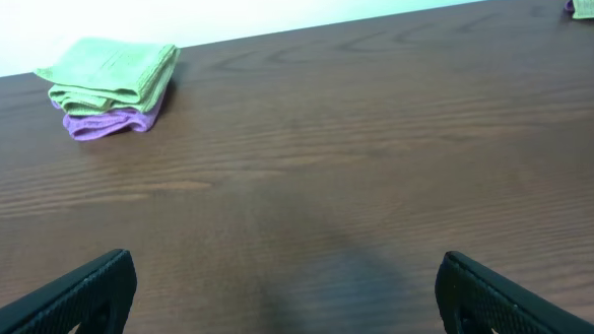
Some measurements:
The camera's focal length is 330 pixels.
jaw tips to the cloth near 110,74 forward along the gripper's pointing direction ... 32.1 cm
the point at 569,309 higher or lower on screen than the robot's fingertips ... Lower
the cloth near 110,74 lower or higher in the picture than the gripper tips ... Higher
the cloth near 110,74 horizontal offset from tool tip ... Left by 20.7 cm
